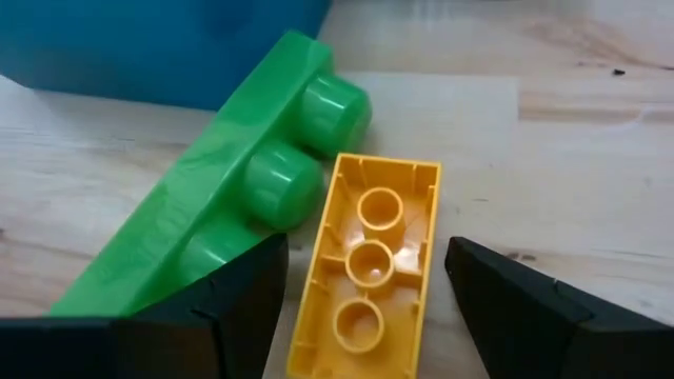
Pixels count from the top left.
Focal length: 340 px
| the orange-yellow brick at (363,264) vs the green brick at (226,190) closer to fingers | The orange-yellow brick |
